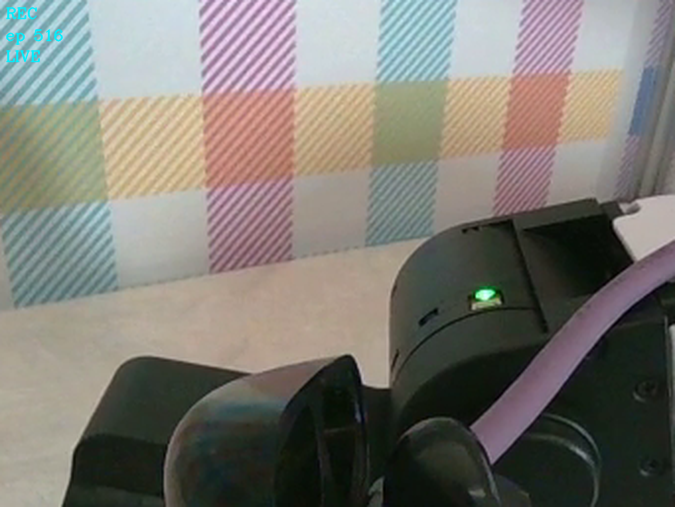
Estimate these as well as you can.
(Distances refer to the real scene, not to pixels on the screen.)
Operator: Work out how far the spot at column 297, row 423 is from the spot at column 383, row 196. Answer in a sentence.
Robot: The Euclidean distance from the spot at column 297, row 423 to the spot at column 383, row 196 measures 773mm.
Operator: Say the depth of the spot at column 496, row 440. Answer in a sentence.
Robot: From the lens, the spot at column 496, row 440 is about 142mm away.
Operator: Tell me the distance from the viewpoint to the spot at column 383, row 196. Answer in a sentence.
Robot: The spot at column 383, row 196 sits 842mm from the camera.
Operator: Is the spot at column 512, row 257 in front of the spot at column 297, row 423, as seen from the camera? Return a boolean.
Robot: false
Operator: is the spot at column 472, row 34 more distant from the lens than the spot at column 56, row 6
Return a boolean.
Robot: true
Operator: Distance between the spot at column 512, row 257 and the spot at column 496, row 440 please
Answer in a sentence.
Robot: A straight line from the spot at column 512, row 257 to the spot at column 496, row 440 would be 65mm long.
